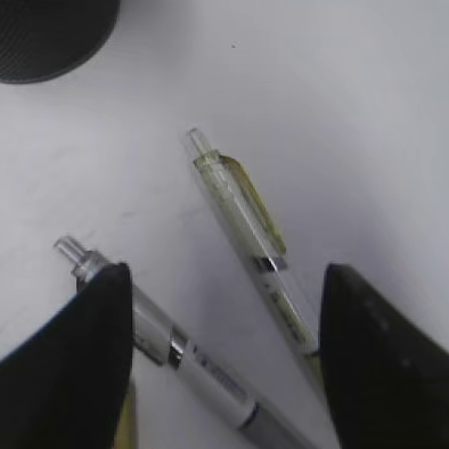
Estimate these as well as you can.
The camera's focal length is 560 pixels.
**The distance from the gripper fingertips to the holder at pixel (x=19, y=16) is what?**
roughly 93 millimeters

